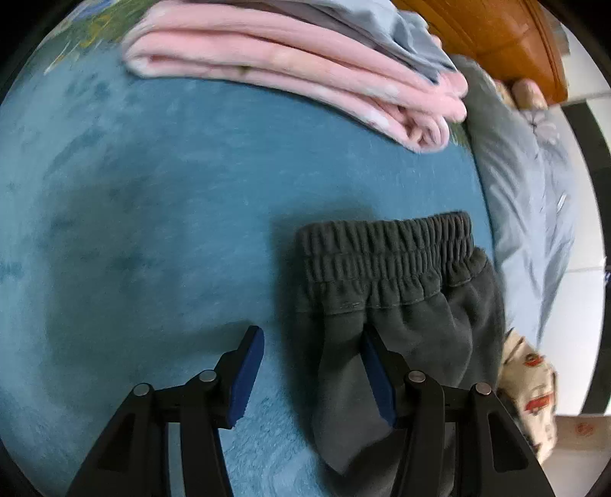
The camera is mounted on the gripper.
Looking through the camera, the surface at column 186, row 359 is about 102 mm away.
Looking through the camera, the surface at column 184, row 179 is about 109 mm away.
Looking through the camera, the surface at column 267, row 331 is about 127 mm away.
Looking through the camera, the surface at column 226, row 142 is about 122 mm away.
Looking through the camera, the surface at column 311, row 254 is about 124 mm away.
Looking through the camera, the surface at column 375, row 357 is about 92 mm away.
